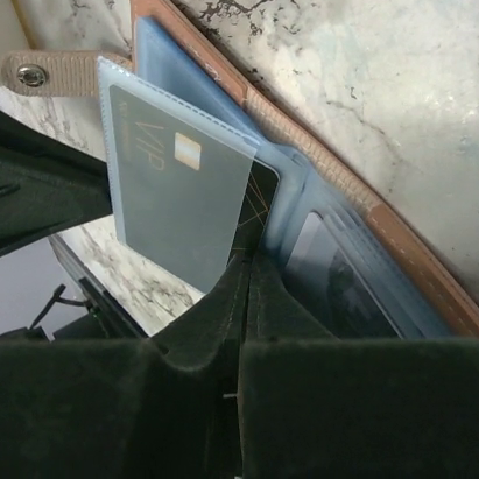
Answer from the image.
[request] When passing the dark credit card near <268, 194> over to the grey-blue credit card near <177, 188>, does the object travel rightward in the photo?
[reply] no
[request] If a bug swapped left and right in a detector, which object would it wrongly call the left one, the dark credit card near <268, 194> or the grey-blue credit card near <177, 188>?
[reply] the dark credit card
